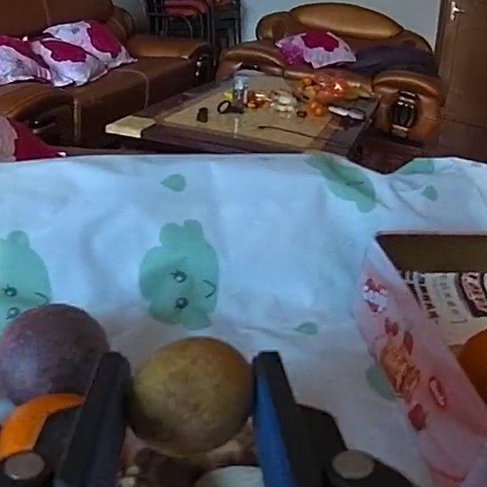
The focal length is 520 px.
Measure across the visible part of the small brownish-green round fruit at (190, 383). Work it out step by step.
True size: about 2.6 cm
Edges: (190, 337), (190, 454)
Size in pixels = 454 - 337 = 117 px
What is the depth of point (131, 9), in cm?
413.4
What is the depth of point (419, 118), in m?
3.112
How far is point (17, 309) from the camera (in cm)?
26.0
